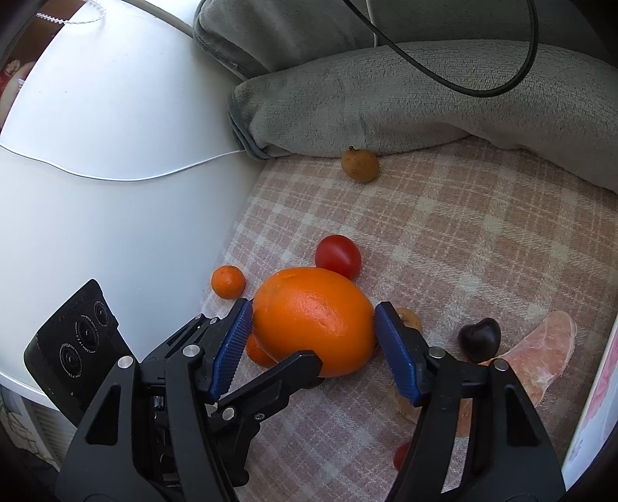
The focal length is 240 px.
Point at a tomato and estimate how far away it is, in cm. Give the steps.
Position in the image: (338, 255)
Edges: (316, 246), (361, 263)
Apparent size = √((361 - 316)² + (263 - 246)²) = 48 px
Actual size ≈ 3.2 cm
Depth = focal length · actual size / apparent size = 240 · 3.2 / 48 = 16.0 cm
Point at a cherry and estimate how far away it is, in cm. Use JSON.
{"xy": [479, 339], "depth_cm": 8.6}
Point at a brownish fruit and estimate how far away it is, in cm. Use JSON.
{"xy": [360, 164], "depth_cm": 16.8}
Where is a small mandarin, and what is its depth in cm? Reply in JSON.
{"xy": [228, 282], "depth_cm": 22.8}
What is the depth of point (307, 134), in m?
0.213
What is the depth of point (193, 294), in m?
0.311
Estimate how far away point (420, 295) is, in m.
0.129
